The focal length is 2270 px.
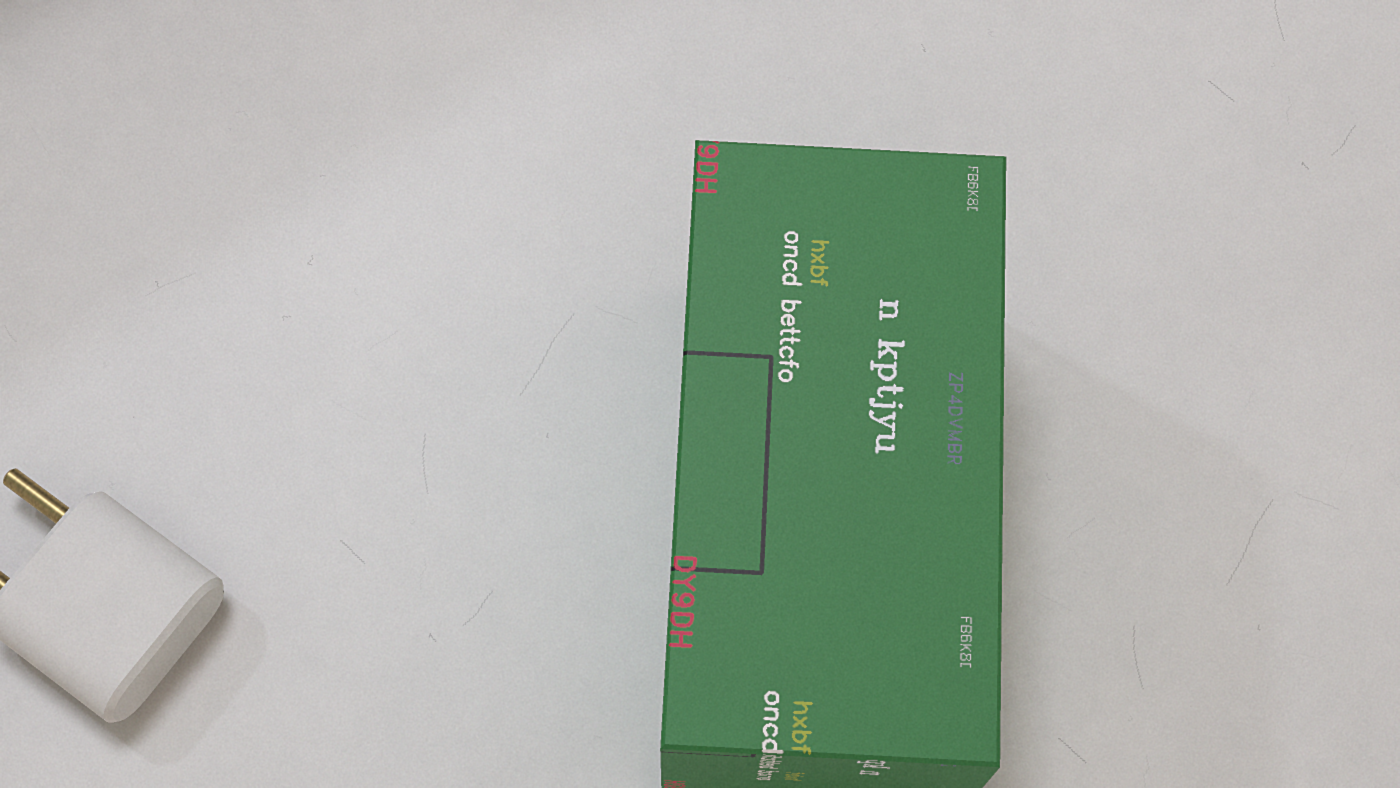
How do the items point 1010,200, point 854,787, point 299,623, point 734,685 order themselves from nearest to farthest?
point 734,685 < point 854,787 < point 299,623 < point 1010,200

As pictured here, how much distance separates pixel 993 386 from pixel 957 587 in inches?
1.54

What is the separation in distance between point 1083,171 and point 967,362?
0.372 ft

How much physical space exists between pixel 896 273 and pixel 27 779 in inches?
8.28

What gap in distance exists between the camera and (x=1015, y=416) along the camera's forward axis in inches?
19.78

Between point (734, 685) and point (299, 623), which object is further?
point (299, 623)

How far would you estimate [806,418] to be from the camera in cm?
42.1

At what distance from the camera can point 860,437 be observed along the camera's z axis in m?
0.42

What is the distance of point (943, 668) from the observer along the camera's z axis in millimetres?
406

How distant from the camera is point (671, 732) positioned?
402mm

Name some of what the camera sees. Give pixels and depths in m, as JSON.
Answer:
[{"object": "charger", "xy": [103, 601], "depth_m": 0.468}]

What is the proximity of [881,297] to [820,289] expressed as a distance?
0.038 ft

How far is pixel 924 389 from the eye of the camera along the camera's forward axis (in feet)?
1.39

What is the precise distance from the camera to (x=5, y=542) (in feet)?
1.61

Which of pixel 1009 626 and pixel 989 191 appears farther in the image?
pixel 1009 626

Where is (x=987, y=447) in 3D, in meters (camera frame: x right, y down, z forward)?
(0.053, 0.010, 0.419)

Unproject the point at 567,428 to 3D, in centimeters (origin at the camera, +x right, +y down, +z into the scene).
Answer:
(-2.9, 0.8, 50.0)

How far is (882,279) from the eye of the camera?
430mm
